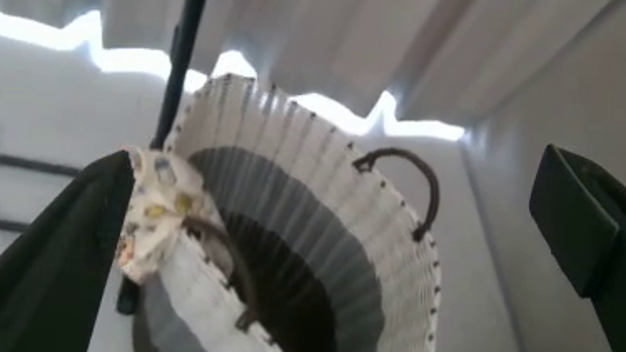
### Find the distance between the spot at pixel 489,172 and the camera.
4.9 ft

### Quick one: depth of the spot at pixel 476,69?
4.7 ft

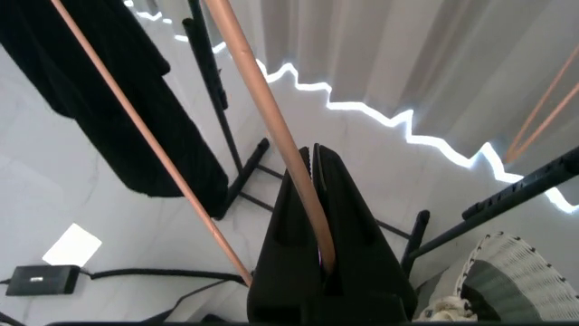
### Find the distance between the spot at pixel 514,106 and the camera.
3.0 ft

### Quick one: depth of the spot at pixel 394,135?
4.3 ft

